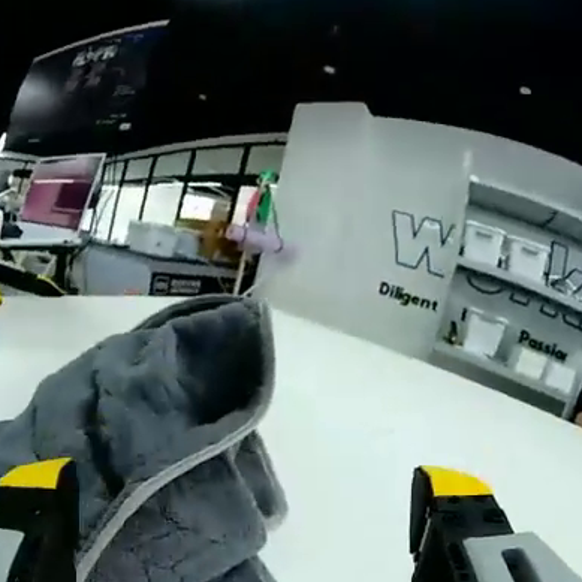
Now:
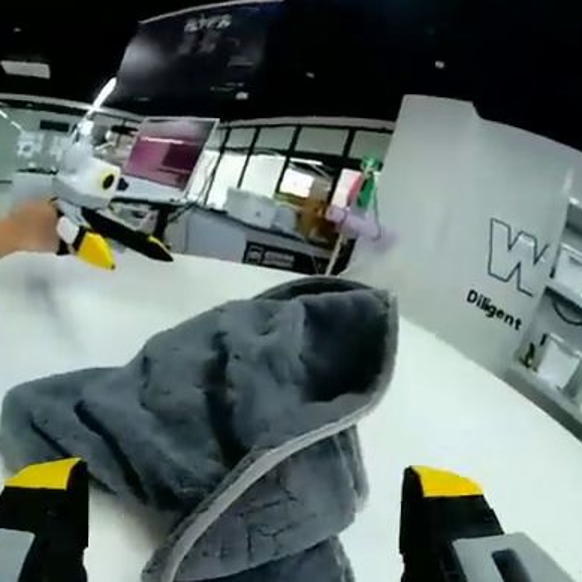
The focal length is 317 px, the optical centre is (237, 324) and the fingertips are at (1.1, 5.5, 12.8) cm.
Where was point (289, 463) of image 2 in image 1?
[171, 492]
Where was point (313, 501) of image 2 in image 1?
[210, 528]
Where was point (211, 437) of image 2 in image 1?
[98, 477]
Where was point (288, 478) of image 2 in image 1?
[173, 507]
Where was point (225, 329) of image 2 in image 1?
[99, 366]
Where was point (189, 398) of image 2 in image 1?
[72, 441]
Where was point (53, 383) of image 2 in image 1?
out of view
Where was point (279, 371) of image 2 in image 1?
[156, 400]
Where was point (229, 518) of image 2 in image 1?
[119, 554]
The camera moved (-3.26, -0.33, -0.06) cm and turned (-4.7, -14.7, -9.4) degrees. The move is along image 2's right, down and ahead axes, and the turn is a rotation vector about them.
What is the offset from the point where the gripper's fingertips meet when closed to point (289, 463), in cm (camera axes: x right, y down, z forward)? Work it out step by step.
In image 1: (171, 492)
Lens distortion: too large to triangulate
Estimated depth ≈ 14.5 cm
Right of the camera ≈ 2.6 cm
Down from the camera ≈ 6.9 cm
From the fingertips = (right, down, depth) - fingertips = (2.6, 6.9, 14.5) - (1.1, 5.5, 12.8) = (1.5, 1.4, 1.7) cm
Would closing now pinch that exact spot? no
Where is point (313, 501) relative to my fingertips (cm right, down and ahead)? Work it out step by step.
In image 1: (210, 528)
Lens distortion: too large to triangulate
Estimated depth ≈ 14.1 cm
Right of the camera ≈ 3.9 cm
Down from the camera ≈ 9.1 cm
From the fingertips = (right, down, depth) - fingertips = (3.9, 9.1, 14.1) - (1.1, 5.5, 12.8) = (2.8, 3.6, 1.3) cm
Would closing now pinch that exact spot? no
